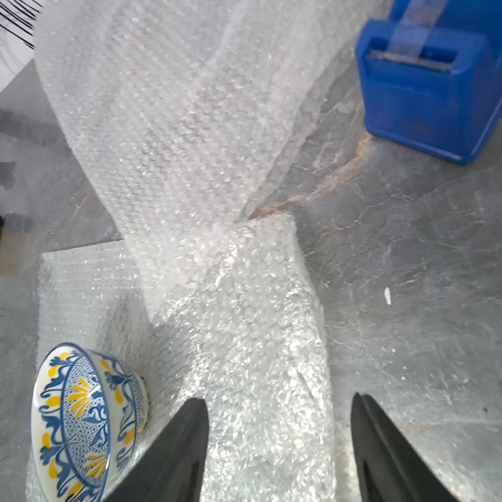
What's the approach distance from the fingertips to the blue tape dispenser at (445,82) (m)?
0.052 m.

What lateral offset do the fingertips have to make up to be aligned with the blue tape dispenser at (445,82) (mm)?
58 mm to the right.

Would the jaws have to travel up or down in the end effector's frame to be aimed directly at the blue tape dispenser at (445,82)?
Up.

